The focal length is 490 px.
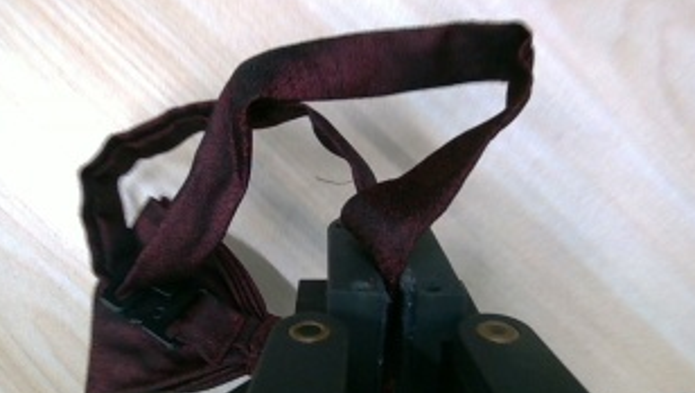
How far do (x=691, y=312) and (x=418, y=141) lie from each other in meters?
0.096

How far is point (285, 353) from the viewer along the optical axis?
2.66 inches

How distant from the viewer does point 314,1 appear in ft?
0.503

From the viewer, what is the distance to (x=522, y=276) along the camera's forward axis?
147 millimetres

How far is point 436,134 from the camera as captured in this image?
15.0cm

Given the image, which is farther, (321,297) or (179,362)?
(179,362)

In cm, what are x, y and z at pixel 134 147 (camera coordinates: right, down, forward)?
(-6.5, -1.5, 14.8)

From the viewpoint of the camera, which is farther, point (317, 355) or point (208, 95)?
point (208, 95)

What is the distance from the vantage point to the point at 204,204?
10.7 centimetres

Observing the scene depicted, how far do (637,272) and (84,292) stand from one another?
6.59 inches

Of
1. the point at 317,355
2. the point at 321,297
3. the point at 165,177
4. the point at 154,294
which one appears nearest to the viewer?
the point at 317,355

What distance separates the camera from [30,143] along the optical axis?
5.90 inches

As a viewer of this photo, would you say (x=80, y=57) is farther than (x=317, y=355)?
Yes

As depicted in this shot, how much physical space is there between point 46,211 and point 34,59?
0.156 feet

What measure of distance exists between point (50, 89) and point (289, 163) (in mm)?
79

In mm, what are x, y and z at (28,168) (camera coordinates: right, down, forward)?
(-99, -9, 149)

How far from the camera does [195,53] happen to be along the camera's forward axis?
152 millimetres

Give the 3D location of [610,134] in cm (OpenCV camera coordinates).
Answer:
(7.9, -1.8, 15.0)

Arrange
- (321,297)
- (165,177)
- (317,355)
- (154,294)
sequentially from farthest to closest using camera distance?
(165,177) > (154,294) > (321,297) > (317,355)

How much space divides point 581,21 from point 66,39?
15.8cm

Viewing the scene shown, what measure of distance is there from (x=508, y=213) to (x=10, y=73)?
0.160 m

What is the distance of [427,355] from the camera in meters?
0.080

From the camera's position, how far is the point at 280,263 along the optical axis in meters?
0.147
